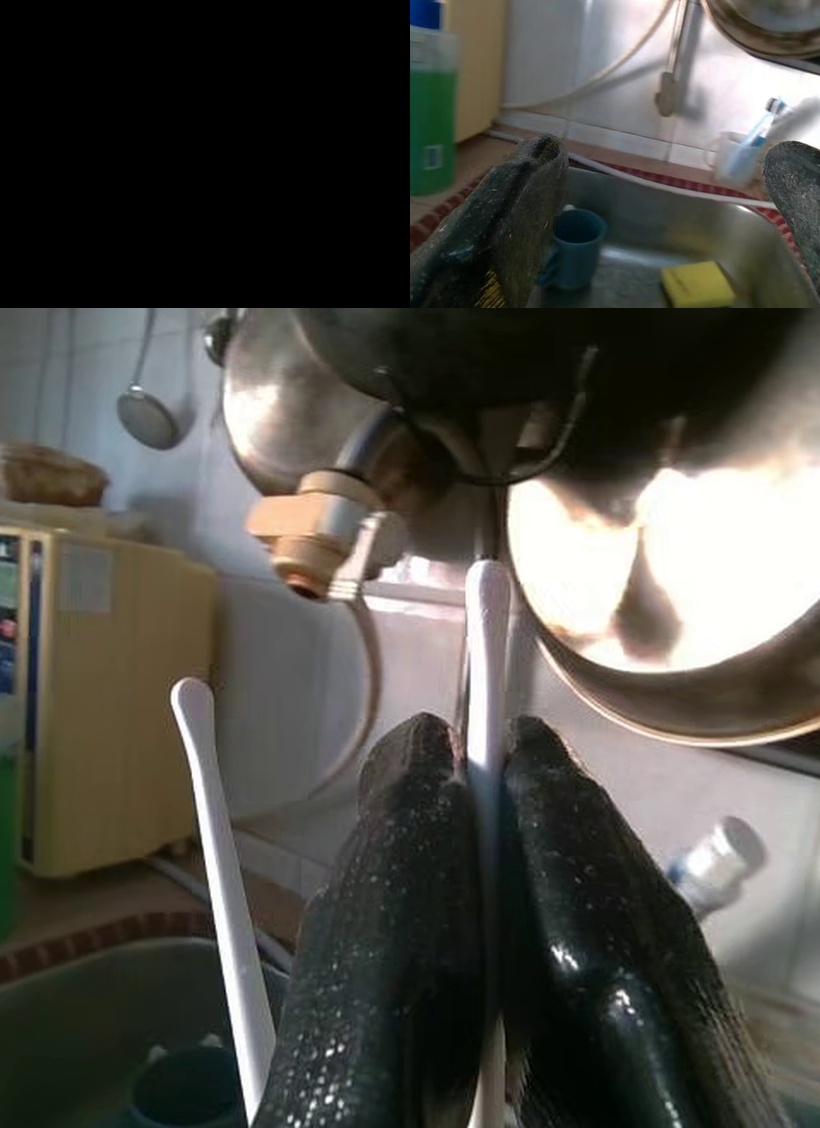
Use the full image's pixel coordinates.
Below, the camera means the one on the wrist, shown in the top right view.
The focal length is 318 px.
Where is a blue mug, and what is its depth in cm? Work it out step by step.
Pixel: (576, 247)
Edges: (576, 290), (581, 208)
Size in the image = sqrt((581 - 576)^2 + (290 - 208)^2) = 82 px
Real size: about 11.5 cm
Distance = focal length * real size / size in the image = 318 * 11.5 / 82 = 44.6 cm
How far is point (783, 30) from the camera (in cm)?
44.9
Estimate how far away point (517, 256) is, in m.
0.067
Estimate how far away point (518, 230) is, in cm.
6.6
